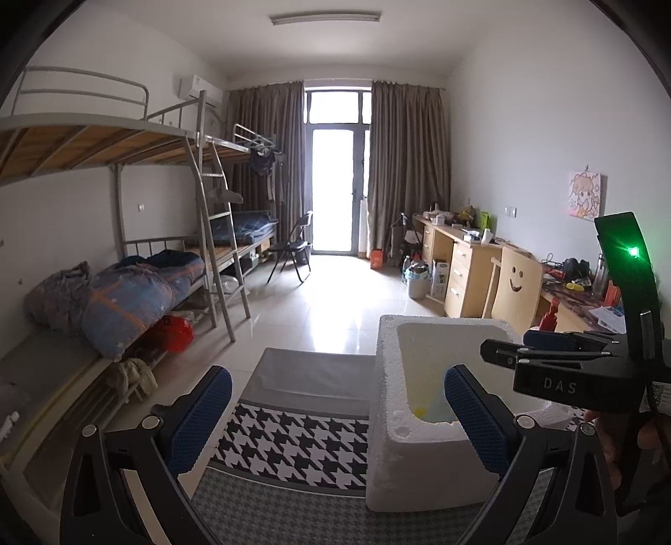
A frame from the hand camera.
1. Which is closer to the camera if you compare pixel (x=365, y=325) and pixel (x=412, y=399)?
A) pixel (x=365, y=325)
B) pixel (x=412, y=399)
B)
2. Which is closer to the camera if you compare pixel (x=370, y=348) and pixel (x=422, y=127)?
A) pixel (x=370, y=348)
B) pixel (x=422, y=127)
A)
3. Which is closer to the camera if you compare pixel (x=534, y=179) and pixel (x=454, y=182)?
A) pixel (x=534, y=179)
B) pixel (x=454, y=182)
A)
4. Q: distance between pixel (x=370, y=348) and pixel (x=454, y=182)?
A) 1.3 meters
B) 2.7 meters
B)
